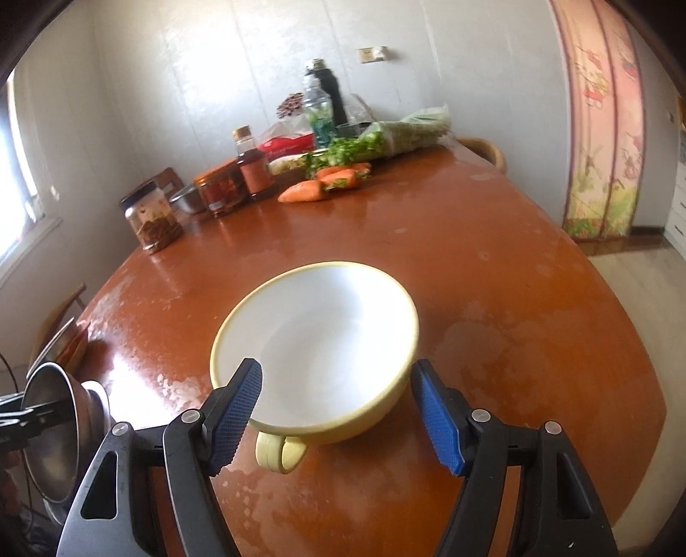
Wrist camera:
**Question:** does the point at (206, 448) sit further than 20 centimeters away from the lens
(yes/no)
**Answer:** no

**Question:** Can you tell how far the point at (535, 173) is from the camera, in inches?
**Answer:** roughly 39.4 inches

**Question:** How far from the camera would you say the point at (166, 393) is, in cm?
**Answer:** roughly 17.9 centimeters

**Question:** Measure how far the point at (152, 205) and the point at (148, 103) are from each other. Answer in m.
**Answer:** roughly 1.161 meters

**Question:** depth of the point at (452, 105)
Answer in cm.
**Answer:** roughly 86.9 centimeters

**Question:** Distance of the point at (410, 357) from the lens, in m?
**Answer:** roughly 0.111 meters

